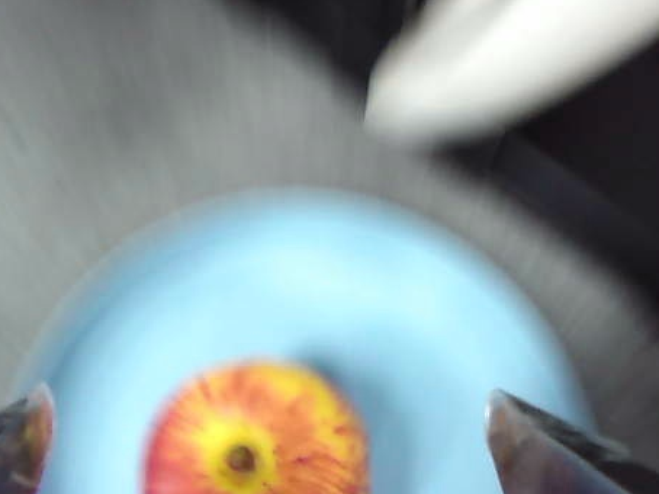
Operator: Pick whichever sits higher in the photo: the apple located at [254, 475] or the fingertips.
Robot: The fingertips.
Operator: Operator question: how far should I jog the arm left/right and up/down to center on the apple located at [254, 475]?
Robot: Left: 0.005 meters, down: 0.039 meters.
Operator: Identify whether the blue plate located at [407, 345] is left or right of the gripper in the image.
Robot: Right.
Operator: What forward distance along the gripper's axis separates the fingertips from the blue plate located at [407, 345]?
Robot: 0.108 meters.
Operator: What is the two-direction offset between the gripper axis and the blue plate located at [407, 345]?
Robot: Right: 0.052 meters, down: 0.040 meters.
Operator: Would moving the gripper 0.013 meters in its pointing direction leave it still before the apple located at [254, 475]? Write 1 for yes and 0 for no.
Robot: 1
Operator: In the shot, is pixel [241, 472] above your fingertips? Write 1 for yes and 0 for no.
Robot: 0.
